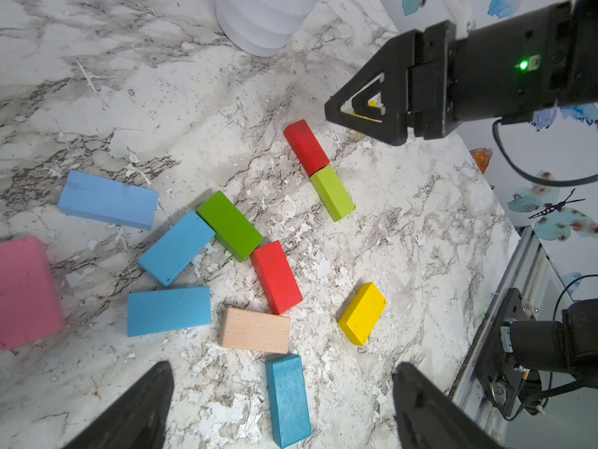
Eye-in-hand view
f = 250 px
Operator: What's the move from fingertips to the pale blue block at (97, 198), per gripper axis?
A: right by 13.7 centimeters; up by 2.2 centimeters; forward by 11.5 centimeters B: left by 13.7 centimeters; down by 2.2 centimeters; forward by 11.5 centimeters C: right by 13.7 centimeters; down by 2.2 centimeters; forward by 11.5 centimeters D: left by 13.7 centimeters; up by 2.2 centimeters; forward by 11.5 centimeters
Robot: D
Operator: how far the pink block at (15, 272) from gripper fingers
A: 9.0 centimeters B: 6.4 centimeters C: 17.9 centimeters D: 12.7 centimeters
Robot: C
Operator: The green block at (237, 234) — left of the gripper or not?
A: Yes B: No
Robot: A
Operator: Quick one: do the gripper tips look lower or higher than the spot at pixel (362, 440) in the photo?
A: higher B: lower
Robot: A
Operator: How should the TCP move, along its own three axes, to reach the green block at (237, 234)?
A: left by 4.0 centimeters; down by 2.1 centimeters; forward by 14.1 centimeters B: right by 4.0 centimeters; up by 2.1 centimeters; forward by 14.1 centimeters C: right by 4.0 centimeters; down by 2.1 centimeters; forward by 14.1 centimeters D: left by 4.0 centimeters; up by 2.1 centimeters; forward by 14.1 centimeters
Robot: A
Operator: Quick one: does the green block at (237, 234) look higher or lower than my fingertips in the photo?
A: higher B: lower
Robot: A
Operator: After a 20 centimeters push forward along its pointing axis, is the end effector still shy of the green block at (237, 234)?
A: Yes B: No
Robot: B
